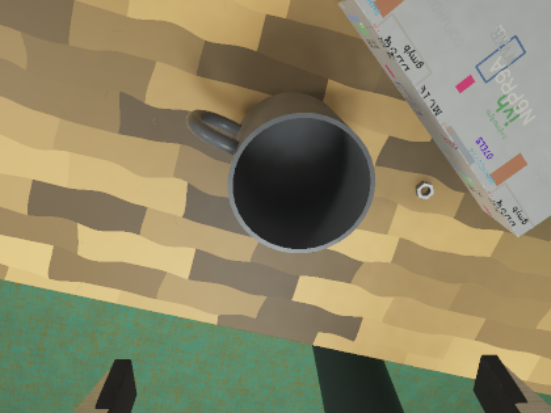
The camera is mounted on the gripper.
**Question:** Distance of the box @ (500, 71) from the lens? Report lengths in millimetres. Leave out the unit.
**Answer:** 297

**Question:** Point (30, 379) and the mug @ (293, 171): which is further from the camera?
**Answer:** point (30, 379)

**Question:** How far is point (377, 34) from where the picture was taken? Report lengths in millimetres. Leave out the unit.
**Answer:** 289

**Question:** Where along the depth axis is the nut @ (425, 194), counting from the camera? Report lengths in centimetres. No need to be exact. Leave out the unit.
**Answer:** 38

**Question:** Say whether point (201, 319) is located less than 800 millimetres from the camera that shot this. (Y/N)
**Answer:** Y

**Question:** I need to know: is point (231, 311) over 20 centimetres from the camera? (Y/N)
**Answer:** Y

